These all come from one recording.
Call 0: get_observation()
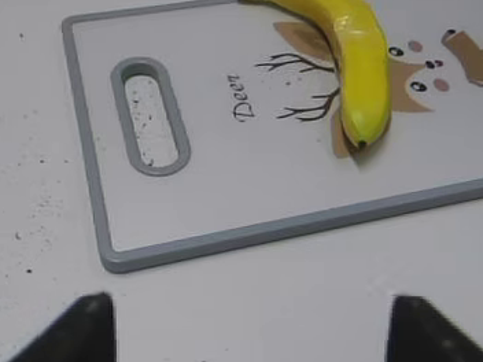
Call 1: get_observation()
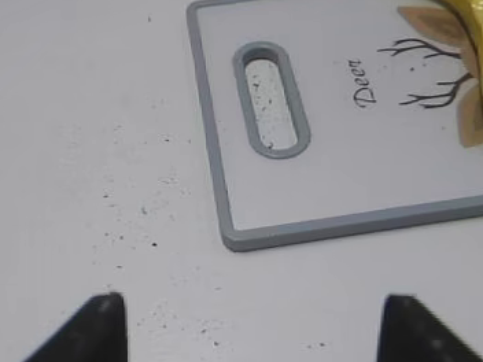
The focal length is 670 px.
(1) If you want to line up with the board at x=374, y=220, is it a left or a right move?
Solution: Pretty sure it's right.
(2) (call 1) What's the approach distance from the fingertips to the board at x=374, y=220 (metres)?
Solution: About 0.263 metres, forward only.
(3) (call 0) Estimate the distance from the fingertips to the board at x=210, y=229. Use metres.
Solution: approx 0.287 metres
